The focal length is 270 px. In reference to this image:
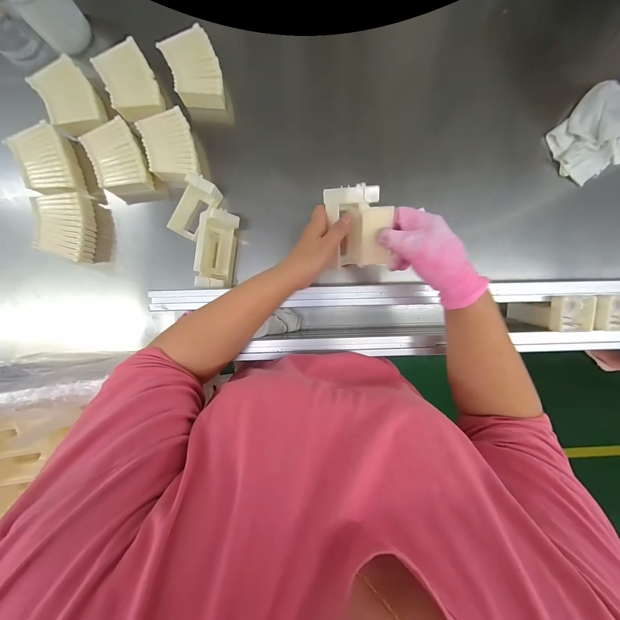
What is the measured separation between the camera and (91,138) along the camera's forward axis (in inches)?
17.24

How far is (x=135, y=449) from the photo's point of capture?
18.2 cm

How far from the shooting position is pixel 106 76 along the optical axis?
447 mm

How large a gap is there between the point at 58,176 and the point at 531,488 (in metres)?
0.733

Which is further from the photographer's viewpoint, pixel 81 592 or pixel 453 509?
pixel 453 509

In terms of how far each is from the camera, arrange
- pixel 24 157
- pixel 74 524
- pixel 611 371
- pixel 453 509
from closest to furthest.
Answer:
1. pixel 74 524
2. pixel 453 509
3. pixel 24 157
4. pixel 611 371

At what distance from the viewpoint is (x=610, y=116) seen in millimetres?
476

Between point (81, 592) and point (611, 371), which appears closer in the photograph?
point (81, 592)

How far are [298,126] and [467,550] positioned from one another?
602 millimetres

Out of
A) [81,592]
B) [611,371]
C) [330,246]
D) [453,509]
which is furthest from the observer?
[611,371]

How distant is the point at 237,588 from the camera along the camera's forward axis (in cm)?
13.3

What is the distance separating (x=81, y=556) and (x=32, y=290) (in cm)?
56.8

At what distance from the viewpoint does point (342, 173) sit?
0.538m

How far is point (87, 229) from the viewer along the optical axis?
1.517 ft

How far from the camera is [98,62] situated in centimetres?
44.1

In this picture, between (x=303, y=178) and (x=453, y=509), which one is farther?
(x=303, y=178)

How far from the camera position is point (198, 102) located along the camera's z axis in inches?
18.82

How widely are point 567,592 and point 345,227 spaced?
32.5 cm

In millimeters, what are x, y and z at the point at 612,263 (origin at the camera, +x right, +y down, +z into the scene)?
(626, -97, 549)

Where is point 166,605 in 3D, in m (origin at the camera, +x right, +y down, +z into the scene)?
(-0.066, 0.135, 0.121)

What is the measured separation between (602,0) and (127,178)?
3.990 feet

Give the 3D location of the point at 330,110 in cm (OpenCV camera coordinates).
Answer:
(3.8, -37.3, 49.5)

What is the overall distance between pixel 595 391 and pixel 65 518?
7.437 feet
